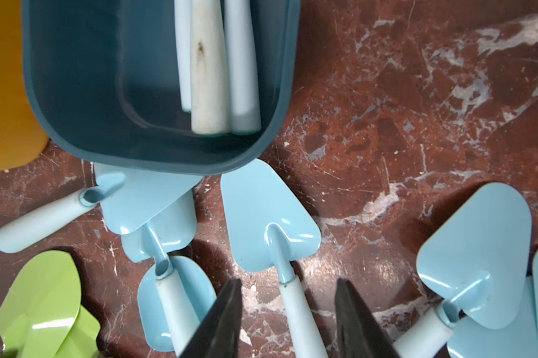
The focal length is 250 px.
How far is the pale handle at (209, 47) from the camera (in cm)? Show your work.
Actual size: about 2.1 cm
Opposite edges: (190, 48), (224, 47)
Size in the image = sqrt((224 - 190)^2 + (48 - 47)^2) = 34 px
Depth = focal length * actual size / size in the image = 250 * 2.1 / 34 = 15.4 cm
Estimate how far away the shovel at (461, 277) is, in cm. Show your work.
Actual size: about 7.7 cm
Opposite edges: (416, 265), (522, 293)
Size in the image = sqrt((522 - 416)^2 + (293 - 265)^2) = 110 px
Depth = focal length * actual size / size in the image = 250 * 7.7 / 110 = 17.5 cm
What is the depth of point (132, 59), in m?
0.211
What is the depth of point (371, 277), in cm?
20.5
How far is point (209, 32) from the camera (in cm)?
16.2
